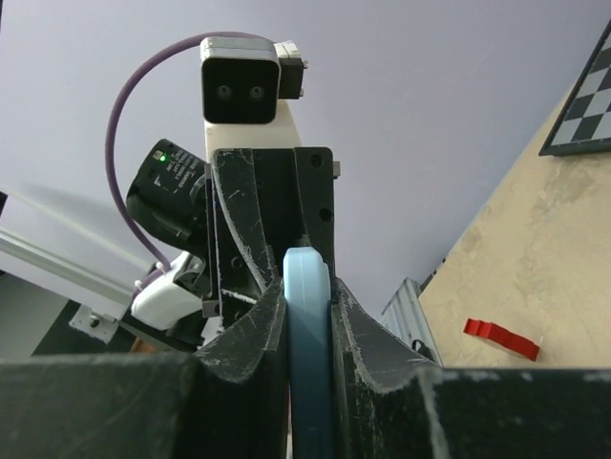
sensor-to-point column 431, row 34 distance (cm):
65
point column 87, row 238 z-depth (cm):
97
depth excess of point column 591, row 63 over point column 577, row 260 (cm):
11
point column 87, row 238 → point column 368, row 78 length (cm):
72
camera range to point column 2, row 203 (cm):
312
